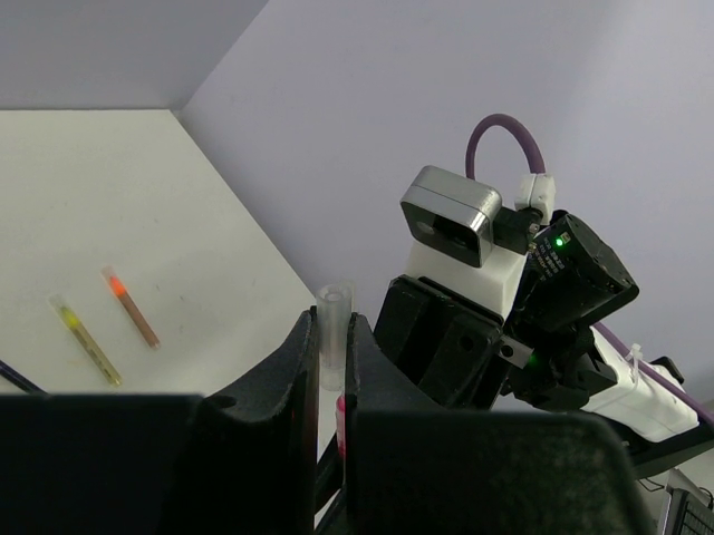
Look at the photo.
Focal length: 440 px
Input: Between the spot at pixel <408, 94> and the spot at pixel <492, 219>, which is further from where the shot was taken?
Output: The spot at pixel <408, 94> is the farther one.
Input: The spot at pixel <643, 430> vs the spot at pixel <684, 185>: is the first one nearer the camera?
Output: Yep.
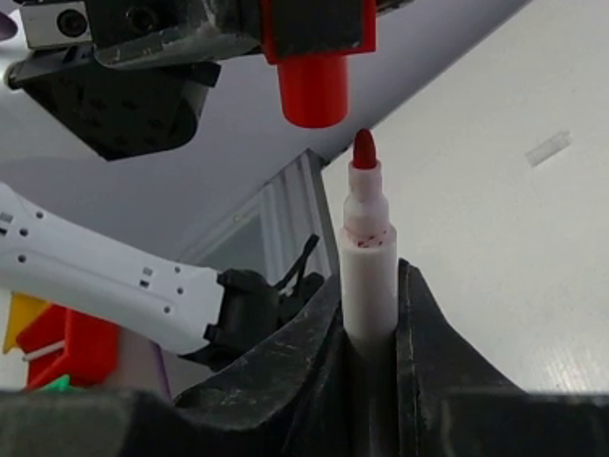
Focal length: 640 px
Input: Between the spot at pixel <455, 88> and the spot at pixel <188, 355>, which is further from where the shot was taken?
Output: The spot at pixel <455, 88> is the farther one.
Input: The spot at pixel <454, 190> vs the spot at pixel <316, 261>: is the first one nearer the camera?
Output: Yep.
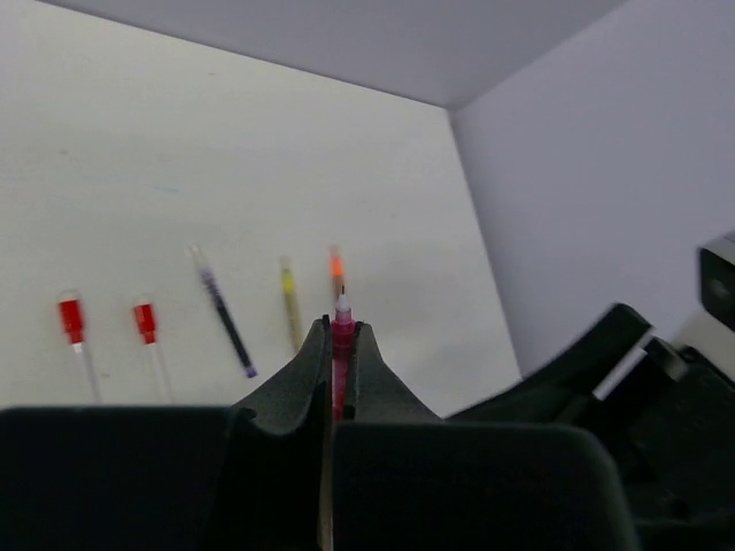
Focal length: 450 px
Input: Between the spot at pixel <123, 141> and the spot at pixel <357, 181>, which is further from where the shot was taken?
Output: The spot at pixel <357, 181> is the farther one.
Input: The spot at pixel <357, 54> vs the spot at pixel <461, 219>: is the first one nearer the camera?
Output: Yep.
